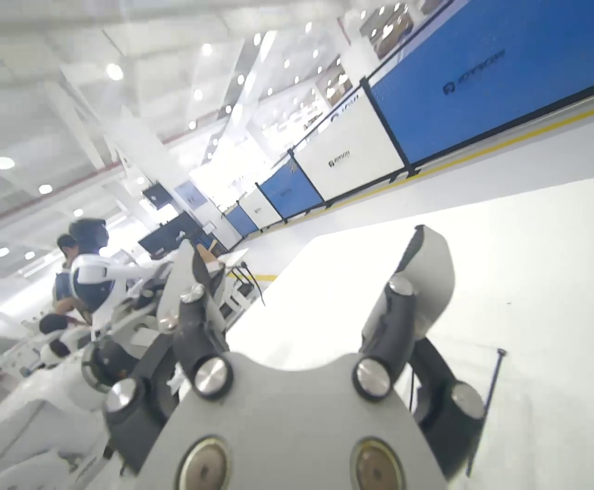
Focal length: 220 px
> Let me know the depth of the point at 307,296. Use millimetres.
It's about 487mm away.
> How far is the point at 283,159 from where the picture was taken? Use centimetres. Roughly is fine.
Close to 329cm.
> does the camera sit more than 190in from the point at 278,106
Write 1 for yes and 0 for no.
1
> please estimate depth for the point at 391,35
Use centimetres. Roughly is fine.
About 566cm from the camera.
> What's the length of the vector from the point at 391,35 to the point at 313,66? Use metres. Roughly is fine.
About 2.23m apart.
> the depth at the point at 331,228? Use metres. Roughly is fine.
That's 2.53m.
